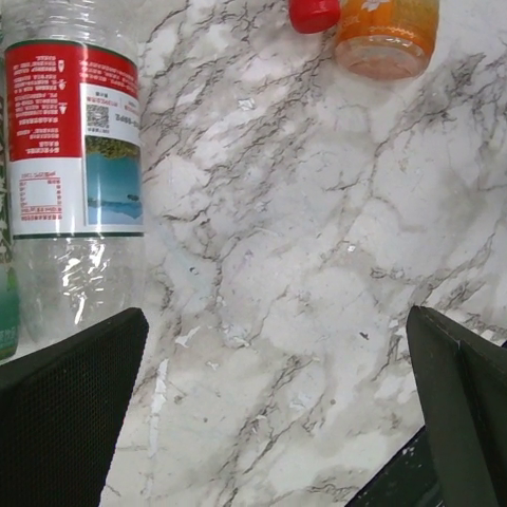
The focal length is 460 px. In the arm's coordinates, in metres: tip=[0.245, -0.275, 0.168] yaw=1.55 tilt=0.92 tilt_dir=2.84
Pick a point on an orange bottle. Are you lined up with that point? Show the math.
Orange bottle: at (385, 44)
Going straight down, the gripper lands at: (199, 287)
Error right in the picture ≈ 0.103 m
Error up in the picture ≈ 0.149 m
Picture right, in the arm's axes = (cos(yaw), sin(yaw)) = (cos(1.55), sin(1.55)) = (0.021, 1.000)
Picture up, in the arm's axes = (-sin(yaw), cos(yaw)) = (-1.000, 0.021)
Move = error right · picture right + error up · picture up = 0.103 · (0.021, 1.000) + 0.149 · (-1.000, 0.021) = (-0.147, 0.106) m
Goal = tip + move = (0.245, -0.275) + (-0.147, 0.106) = (0.098, -0.169) m
Distance to move = √((-0.147)² + 0.106²) = 0.181 m
Lined up (within 0.02 m)? 0.181 ≥ 0.02, so no
